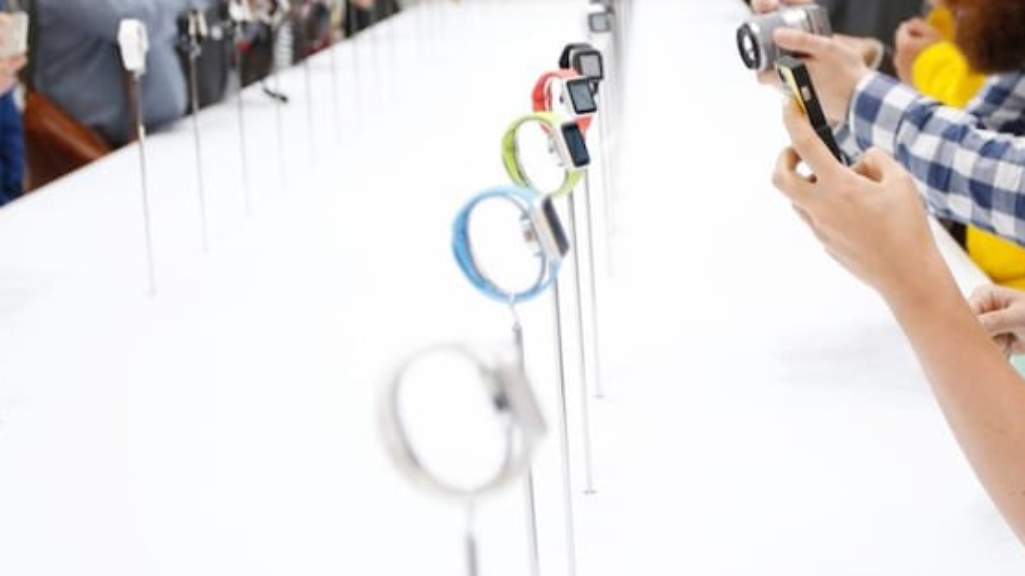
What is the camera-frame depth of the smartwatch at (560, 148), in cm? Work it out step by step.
Edge pixels: (500, 157), (589, 157)
True size parallel to the image plane ≈ 5.5 cm
Apparent size = 589 − 500 = 89 px
Focal length ≈ 1430 px
Distance from the camera = focal length × true size / apparent size = 1430 × 5.5 / 89 = 88.4 cm
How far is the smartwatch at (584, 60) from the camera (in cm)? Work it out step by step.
Edge pixels: (558, 62), (603, 62)
True size parallel to the image plane ≈ 4.0 cm
Apparent size = 603 − 558 = 45 px
Distance from the camera = focal length × true size / apparent size = 1430 × 4.0 / 45 = 127.1 cm
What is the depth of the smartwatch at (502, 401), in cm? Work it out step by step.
Edge pixels: (380, 420), (545, 420)
True size parallel to the image plane ≈ 5.9 cm
Apparent size = 545 − 380 = 165 px
Distance from the camera = focal length × true size / apparent size = 1430 × 5.9 / 165 = 51.1 cm
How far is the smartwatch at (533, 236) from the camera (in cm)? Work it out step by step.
Edge pixels: (509, 184), (510, 305)
True size parallel to the image plane ≈ 5.8 cm
Apparent size = √((510 − 509)² + (305 − 184)²) = 121 px
Distance from the camera = focal length × true size / apparent size = 1430 × 5.8 / 121 = 68.5 cm
